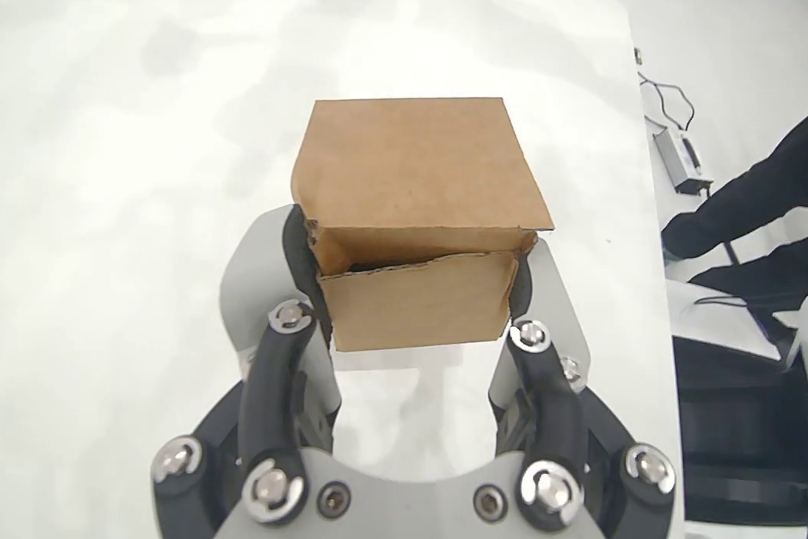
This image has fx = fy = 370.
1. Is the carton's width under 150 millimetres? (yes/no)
Yes
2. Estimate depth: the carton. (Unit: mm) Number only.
115
